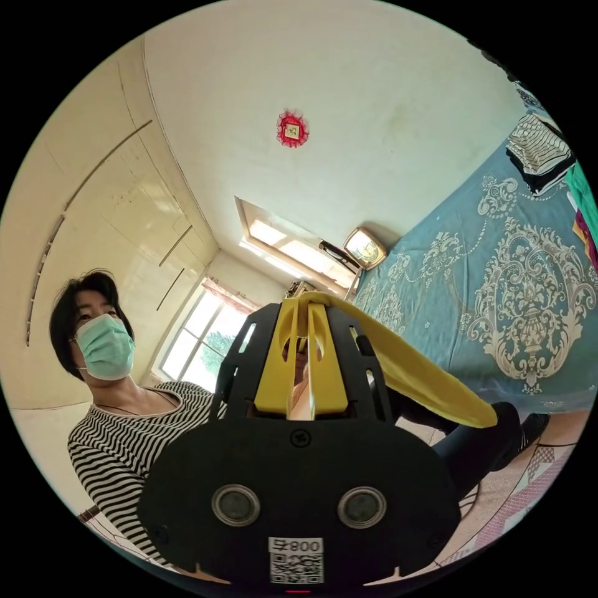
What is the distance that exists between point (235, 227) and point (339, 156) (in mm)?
2538

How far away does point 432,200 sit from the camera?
936 mm

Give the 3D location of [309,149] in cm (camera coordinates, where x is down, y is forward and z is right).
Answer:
(-126.8, 112.0, 7.3)

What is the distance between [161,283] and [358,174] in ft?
13.067

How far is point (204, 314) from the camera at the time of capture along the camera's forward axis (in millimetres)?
4282

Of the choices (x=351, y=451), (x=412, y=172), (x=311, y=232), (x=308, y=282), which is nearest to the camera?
(x=351, y=451)

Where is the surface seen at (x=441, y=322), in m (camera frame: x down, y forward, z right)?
(0.078, 0.558, 0.558)

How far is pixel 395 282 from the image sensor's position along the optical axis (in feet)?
3.842

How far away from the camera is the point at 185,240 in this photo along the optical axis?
124.20 inches

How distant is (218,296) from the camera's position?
4.189 m

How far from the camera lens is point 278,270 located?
3828mm

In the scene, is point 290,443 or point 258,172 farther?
point 258,172

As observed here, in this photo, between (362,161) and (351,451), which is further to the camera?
(362,161)

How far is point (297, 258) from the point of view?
3213mm

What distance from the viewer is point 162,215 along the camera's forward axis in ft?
7.472

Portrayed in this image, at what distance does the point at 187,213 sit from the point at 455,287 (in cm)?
405.6

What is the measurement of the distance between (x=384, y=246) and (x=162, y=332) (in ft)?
16.559

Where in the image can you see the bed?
(498, 274)
